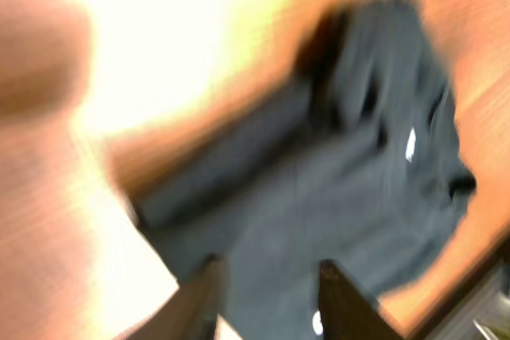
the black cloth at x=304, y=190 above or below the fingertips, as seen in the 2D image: above
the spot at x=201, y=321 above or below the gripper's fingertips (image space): below
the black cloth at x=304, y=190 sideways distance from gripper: 0.6 in right
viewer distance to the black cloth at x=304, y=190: 6.3 in
